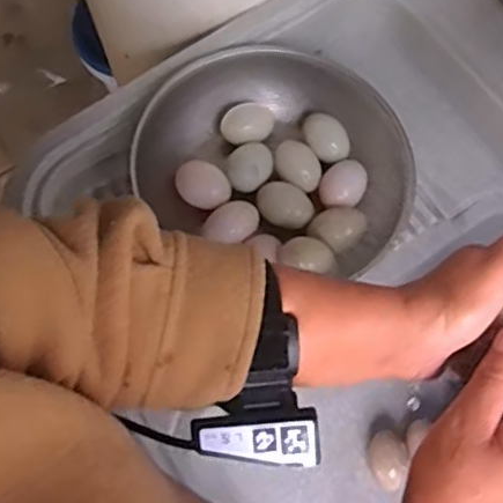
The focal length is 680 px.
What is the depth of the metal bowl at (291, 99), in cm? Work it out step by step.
Endpoints: (139, 115), (414, 191)
Physical span ≈ 28.8 cm
Span in the image = √((414 − 139)² + (191 − 115)²) = 285 px
Depth = focal length × physical span / span in the image = 680 × 28.8 / 285 = 68.7 cm
